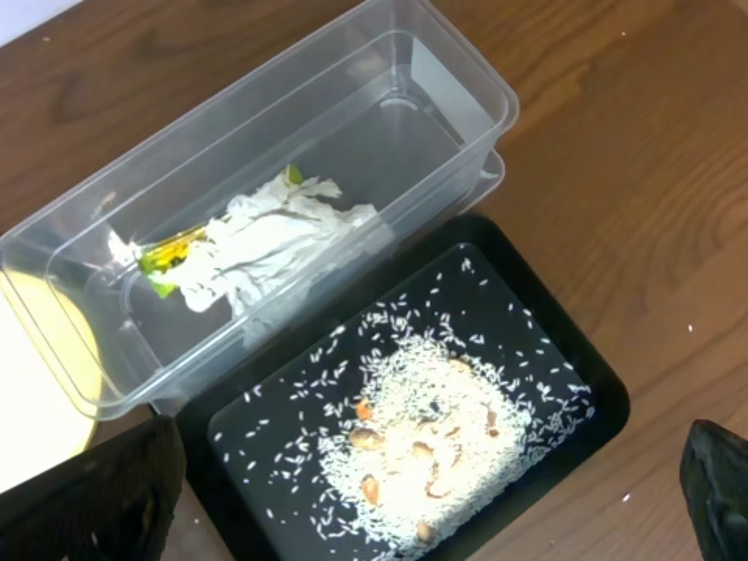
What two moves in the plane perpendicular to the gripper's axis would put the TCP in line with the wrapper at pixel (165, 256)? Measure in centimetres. Left 19.2 cm, down 6.7 cm
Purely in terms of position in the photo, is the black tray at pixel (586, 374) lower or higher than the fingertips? Higher
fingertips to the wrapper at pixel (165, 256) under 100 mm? Nope
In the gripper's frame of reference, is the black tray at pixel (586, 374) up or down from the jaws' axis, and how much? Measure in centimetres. Down 15.5 cm
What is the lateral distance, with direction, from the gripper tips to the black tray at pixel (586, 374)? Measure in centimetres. Right 12.1 cm
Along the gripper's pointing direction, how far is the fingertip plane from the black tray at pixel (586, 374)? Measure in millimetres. 249 mm
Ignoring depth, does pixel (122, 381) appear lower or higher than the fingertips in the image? Higher
